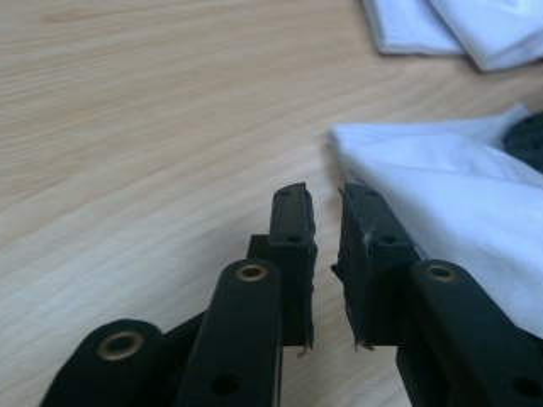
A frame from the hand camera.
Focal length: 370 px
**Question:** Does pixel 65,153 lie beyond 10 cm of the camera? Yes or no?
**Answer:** yes

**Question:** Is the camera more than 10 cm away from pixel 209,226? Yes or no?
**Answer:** yes

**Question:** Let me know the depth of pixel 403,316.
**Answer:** ~7.3 cm

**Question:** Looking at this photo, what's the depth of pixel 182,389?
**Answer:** ~4.8 cm

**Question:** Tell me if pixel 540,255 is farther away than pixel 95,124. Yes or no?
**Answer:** no

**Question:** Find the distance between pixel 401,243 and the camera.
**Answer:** ~7.3 cm

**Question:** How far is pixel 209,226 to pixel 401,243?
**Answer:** ~8.0 cm

